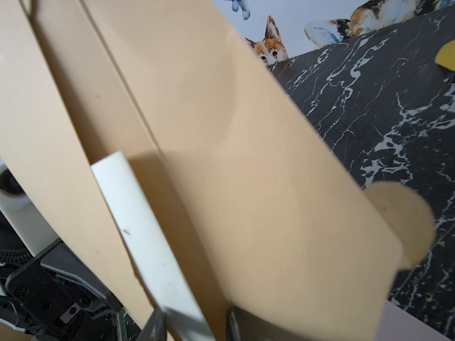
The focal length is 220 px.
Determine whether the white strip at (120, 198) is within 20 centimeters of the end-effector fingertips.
Yep
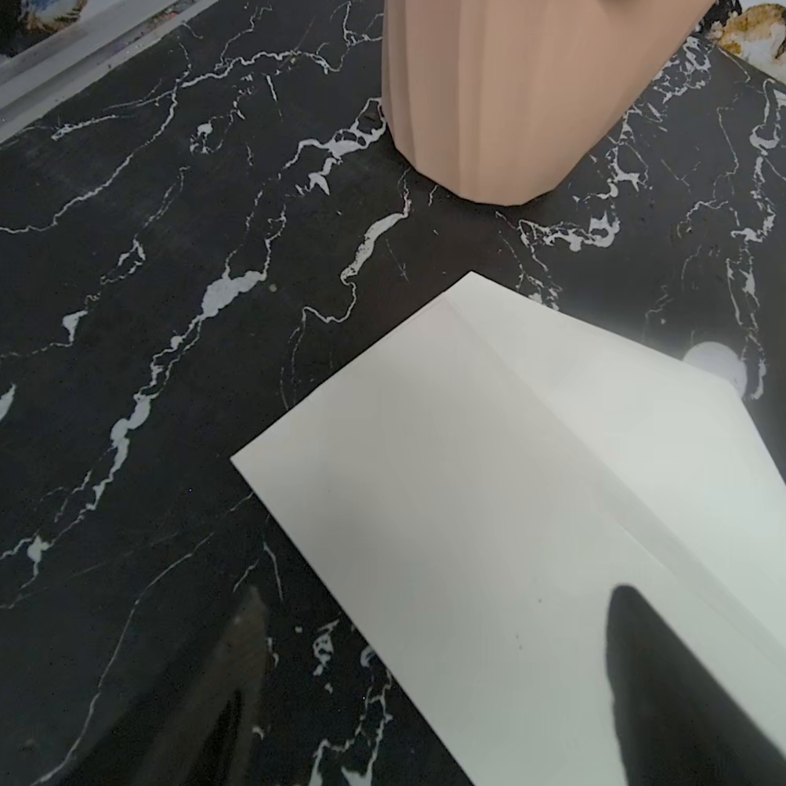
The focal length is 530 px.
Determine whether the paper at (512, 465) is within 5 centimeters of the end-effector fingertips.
Nope
